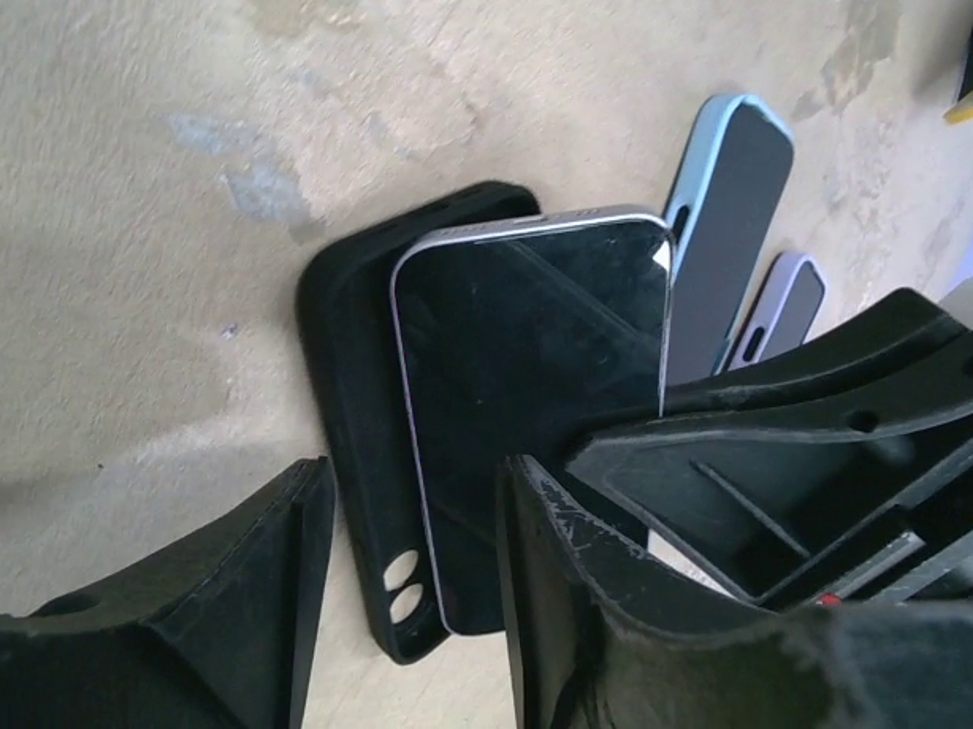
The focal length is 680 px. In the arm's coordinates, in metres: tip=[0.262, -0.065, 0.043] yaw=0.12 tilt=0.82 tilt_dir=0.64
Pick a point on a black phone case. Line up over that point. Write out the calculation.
Black phone case: pixel (346, 328)
Going straight down, the gripper lands at: (333, 414)
Offset right in the picture ~ 0.003 m
Offset up in the picture ~ 0.024 m
Picture right, in the arm's axes = (cos(yaw), sin(yaw)) = (cos(0.12), sin(0.12)) = (0.993, 0.120)
Picture up, in the arm's axes = (-sin(yaw), cos(yaw)) = (-0.120, 0.993)
Move = offset right * picture right + offset up * picture up = 0.003 * (0.993, 0.120) + 0.024 * (-0.120, 0.993) = (0.000, 0.024) m
Target = tip + move = (0.262, -0.065) + (0.000, 0.024) = (0.262, -0.041) m
Length of the move = sqrt(0.000**2 + 0.024**2) = 0.024 m
Lined up before the move (within 0.02 m)? 0.024 >= 0.02, so no
